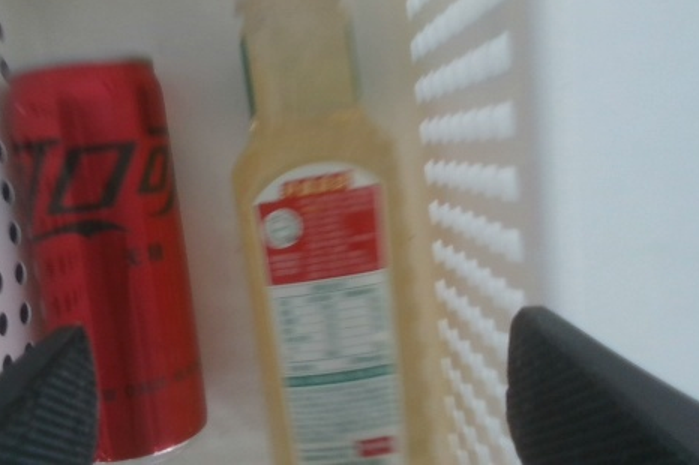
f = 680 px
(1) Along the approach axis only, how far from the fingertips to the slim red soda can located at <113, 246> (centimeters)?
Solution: The gripper's remaining advance to be level with the slim red soda can located at <113, 246> is 10.3 cm.
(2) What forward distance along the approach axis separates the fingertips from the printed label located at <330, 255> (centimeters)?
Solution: Along where the gripper points, the separation between its tips and the printed label located at <330, 255> is 8.8 cm.
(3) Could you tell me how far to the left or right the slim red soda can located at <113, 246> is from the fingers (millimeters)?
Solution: Taken left-right from the claw, the slim red soda can located at <113, 246> is located 61 mm left.
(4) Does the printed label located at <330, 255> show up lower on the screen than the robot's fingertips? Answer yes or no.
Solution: No.
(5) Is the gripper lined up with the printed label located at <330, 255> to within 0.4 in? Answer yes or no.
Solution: No.
